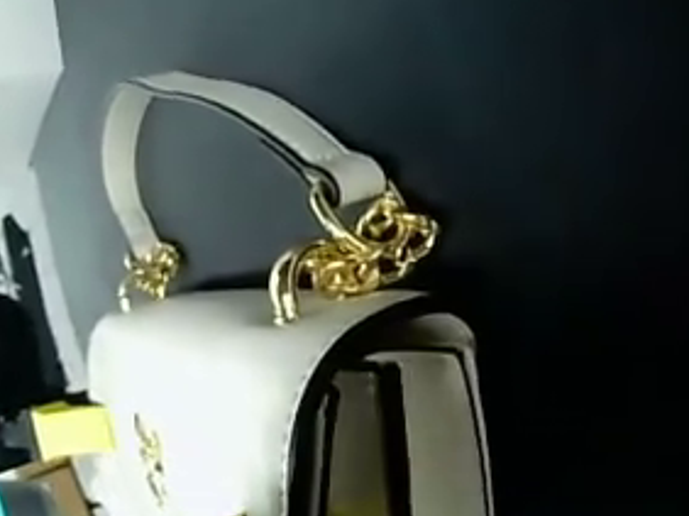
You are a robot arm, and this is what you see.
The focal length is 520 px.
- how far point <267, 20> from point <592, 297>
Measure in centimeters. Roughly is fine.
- It's about 12 centimeters.
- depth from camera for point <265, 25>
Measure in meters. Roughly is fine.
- Roughly 0.15 meters from the viewpoint.
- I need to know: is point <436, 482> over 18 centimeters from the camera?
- No.
